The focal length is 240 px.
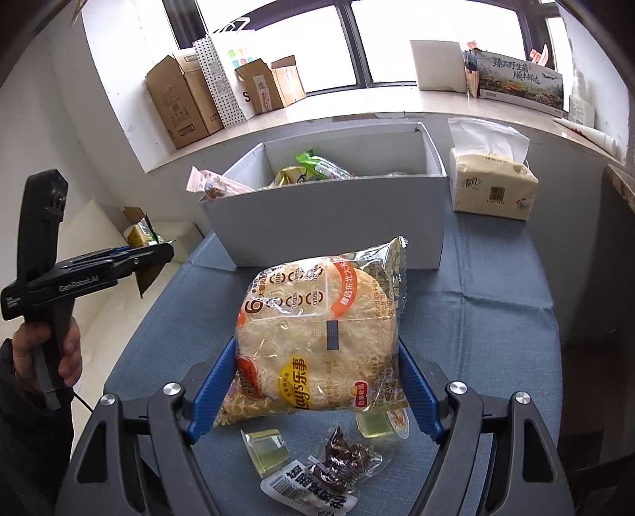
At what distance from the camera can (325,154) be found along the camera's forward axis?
1.272 ft

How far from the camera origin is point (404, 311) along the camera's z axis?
9.38 inches

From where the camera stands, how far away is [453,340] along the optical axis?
20.0 centimetres

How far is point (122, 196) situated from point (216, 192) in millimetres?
1144

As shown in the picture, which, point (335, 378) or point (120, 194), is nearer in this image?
point (335, 378)

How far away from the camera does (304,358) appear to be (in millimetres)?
99

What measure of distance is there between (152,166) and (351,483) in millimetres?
1085

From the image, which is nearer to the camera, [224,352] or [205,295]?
[224,352]

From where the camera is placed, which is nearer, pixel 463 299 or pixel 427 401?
pixel 427 401

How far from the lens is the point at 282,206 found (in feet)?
0.82

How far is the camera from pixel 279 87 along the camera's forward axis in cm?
65.3

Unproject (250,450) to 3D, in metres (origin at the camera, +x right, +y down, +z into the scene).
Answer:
(-0.048, 0.136, 0.149)

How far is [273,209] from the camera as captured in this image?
0.26 m

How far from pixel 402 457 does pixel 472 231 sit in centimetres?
29.1

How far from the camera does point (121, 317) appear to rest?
0.77m

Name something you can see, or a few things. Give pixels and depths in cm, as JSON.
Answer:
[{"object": "tissue pack", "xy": [492, 186], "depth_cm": 25.7}, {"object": "blue table", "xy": [476, 337], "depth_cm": 19.3}, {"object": "dark dried-fruit packet", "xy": [341, 460], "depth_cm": 14.8}]

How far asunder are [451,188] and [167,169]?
833mm

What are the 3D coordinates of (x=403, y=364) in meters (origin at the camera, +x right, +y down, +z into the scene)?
(0.039, 0.038, 0.094)
